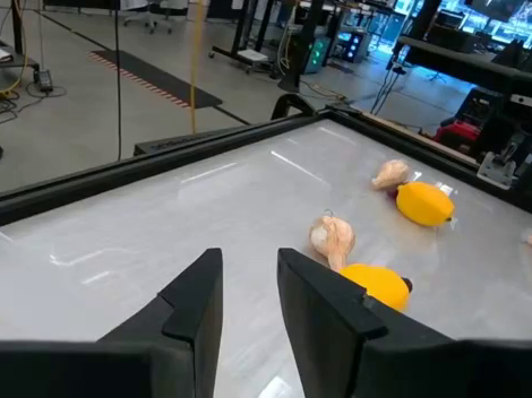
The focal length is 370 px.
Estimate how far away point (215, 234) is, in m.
0.355
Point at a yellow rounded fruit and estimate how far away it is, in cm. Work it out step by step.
Position in the image: (425, 204)
Endpoints: (414, 222), (433, 185)
Apparent size = sqrt((433 - 414)^2 + (222 - 185)^2) = 42 px
Physical size: about 5.1 cm
Distance = focal length * physical size / apparent size = 370 * 5.1 / 42 = 44.9 cm
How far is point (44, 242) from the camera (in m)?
0.299
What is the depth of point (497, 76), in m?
1.080
